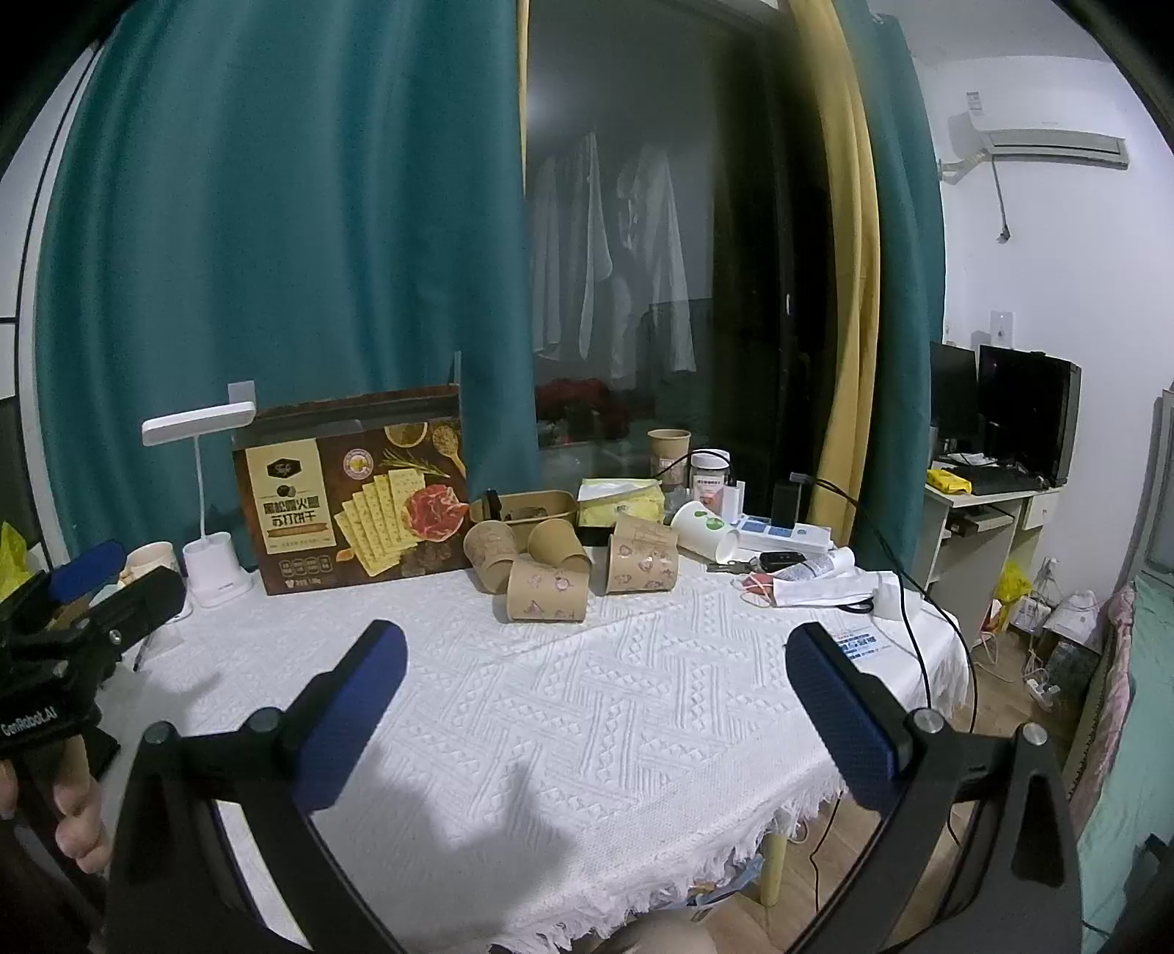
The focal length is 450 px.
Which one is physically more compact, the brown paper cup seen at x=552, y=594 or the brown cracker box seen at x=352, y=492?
the brown paper cup
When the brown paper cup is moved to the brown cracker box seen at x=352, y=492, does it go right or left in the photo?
left
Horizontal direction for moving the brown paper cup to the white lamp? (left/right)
left
